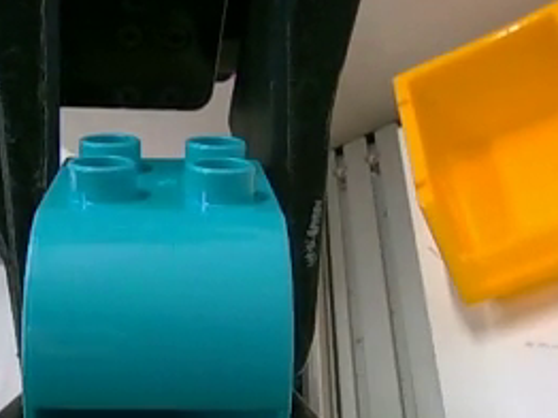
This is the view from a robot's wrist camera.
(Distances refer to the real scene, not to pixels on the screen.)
Distance from the point at (x=99, y=50) to the point at (x=11, y=109)? -> 5.9 cm
Find the depth of the point at (x=99, y=50). -> 18.3 cm
The point at (x=171, y=402) or the point at (x=11, y=109), farther from camera? -> the point at (x=11, y=109)
Of the point at (x=26, y=365) and the point at (x=358, y=235), which is a longer way from the camera? -> the point at (x=358, y=235)
How far into the scene is the point at (x=231, y=410), counting from the camera? -> 10.2 cm
